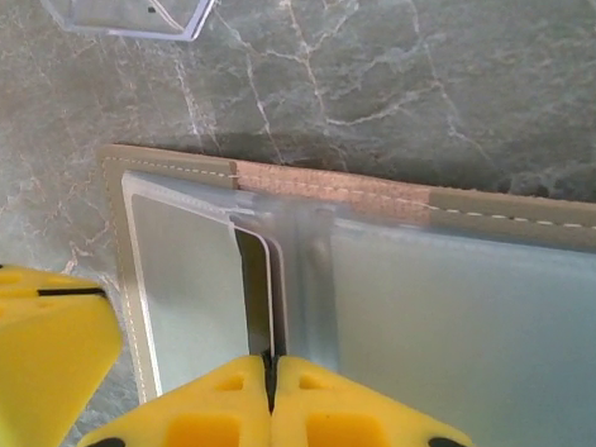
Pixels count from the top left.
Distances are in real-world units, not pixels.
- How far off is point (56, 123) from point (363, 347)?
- The straight-line distance between point (363, 347) and point (56, 123) is 118 mm.
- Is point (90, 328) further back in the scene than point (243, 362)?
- Yes.
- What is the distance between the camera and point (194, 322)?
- Looking through the camera, point (194, 322) is about 136 mm away.
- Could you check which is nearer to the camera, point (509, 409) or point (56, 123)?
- From the camera's viewpoint, the closer of point (509, 409) and point (56, 123) is point (509, 409).
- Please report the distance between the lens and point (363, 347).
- Point (363, 347) sits 99 mm from the camera.
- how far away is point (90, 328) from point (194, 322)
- Measured point to point, point (194, 322) and point (90, 328) are 29 mm apart.
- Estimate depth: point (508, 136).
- Looking through the camera, point (508, 136) is about 75 mm away.
